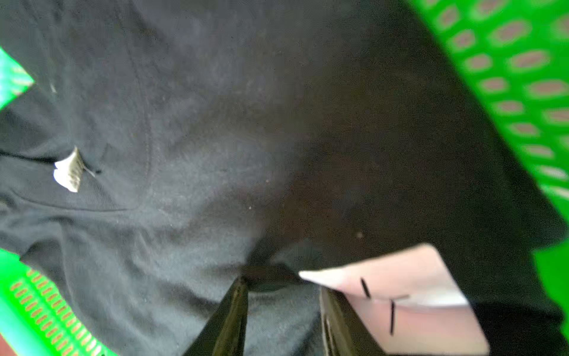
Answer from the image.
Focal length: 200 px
For alignment with the black t-shirt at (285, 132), how much vertical motion in the tool frame does the gripper need? [cm] Round it. Write numbers in words.
=> Up by six centimetres
Give the along-axis distance from the fingertip plane to the black t-shirt. [cm] Round it. Write numbers in words.
=> Two centimetres
